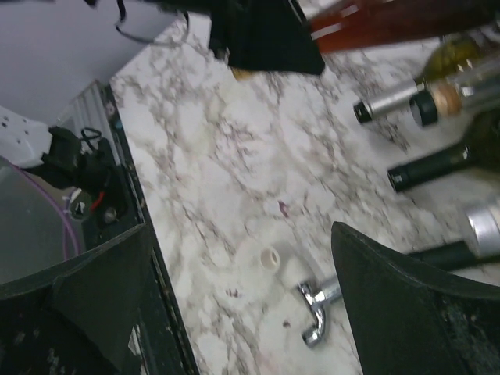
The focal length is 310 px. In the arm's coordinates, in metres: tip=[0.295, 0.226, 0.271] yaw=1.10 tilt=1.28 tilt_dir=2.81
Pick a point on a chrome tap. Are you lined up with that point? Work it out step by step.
Chrome tap: at (329, 292)
Where the gripper would land if it went straight down: (338, 277)
Error right in the image ≈ -0.007 m
Error up in the image ≈ -0.018 m
Image right, in the arm's axes = (cos(yaw), sin(yaw)) = (cos(1.10), sin(1.10)) = (0.454, 0.891)
Image up, in the arm's axes = (-sin(yaw), cos(yaw)) = (-0.891, 0.454)
Move = error right × image right + error up × image up = -0.007 × (0.454, 0.891) + (-0.018) × (-0.891, 0.454) = (0.013, -0.014) m
Target = tip + move = (0.295, 0.226) + (0.013, -0.014) = (0.308, 0.212) m
Distance to move = √(0.013² + (-0.014)²) = 0.019 m
Lined up (within 0.02 m)? 0.019 < 0.02, so yes
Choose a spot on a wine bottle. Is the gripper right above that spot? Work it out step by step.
Wine bottle: at (454, 56)
Where the gripper would land if it went straight down: (338, 277)
Error right in the image ≈ 0.156 m
Error up in the image ≈ 0.205 m
Image right, in the arm's axes = (cos(yaw), sin(yaw)) = (cos(1.10), sin(1.10)) = (0.454, 0.891)
Image up, in the arm's axes = (-sin(yaw), cos(yaw)) = (-0.891, 0.454)
Move = error right × image right + error up × image up = 0.156 × (0.454, 0.891) + 0.205 × (-0.891, 0.454) = (-0.112, 0.232) m
Target = tip + move = (0.295, 0.226) + (-0.112, 0.232) = (0.183, 0.458) m
Distance to move = √((-0.112)² + 0.232²) = 0.258 m
Lined up (within 0.02 m)? 0.258 ≥ 0.02, so no
